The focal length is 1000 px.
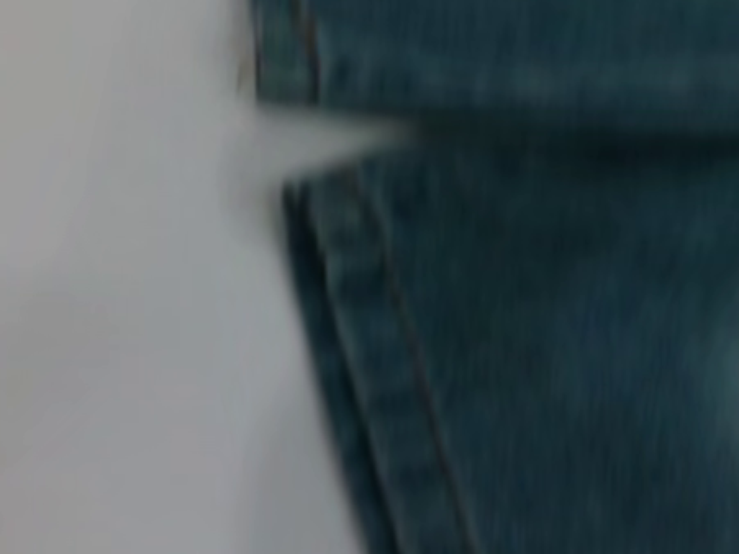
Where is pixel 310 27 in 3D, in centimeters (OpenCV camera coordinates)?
(-1.7, -7.2, 28.5)

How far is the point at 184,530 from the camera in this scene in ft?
0.805

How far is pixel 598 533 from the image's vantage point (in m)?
0.249

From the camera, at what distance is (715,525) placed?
251 mm

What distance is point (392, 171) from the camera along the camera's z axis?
0.273 meters

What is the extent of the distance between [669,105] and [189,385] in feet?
0.490

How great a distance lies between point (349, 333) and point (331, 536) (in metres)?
0.051

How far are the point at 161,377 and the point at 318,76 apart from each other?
0.095 metres

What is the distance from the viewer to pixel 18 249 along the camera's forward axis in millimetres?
265

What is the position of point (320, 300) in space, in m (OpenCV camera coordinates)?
(-0.013, 0.006, 0.264)

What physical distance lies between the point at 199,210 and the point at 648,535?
0.140m

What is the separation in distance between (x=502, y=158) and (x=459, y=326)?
0.049m

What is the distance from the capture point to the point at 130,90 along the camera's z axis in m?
0.280

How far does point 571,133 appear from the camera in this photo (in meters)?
0.277

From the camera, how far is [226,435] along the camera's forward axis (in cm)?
25.2

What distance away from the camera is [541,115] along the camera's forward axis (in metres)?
0.276

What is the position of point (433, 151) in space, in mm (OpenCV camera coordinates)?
(18, -35, 276)

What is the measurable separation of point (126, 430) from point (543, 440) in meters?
0.105
